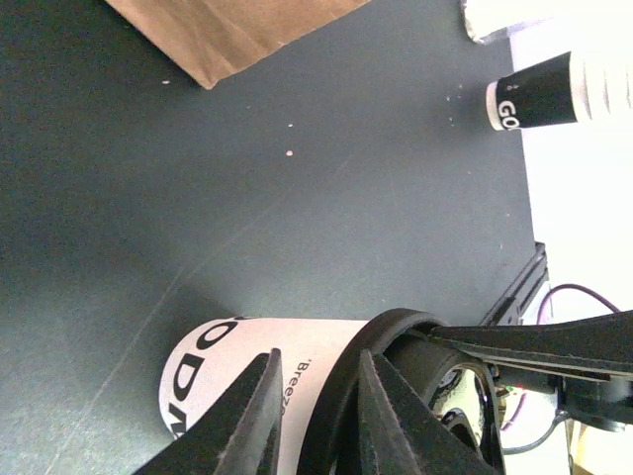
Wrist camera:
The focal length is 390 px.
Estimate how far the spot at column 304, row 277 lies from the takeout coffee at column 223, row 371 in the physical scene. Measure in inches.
4.0 in.
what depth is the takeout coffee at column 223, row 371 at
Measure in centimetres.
14.5 cm.
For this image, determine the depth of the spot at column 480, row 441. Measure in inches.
4.8 in.
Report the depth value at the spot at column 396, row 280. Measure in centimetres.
31.8 cm.
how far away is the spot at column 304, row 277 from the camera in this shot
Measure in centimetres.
24.0 cm.
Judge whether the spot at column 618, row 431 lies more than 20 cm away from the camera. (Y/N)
Y.
